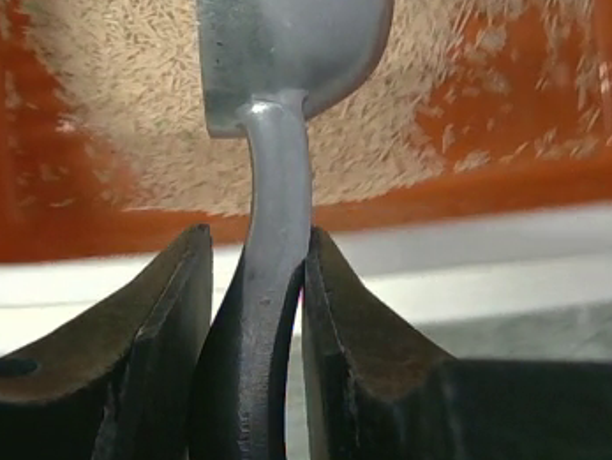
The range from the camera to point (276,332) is 0.119 metres.
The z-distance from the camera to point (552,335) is 0.356 metres.
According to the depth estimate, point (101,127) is 0.350 metres from the camera.
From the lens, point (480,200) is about 0.327 metres away.
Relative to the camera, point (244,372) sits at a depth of 0.114 metres.
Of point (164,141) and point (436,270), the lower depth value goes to point (436,270).
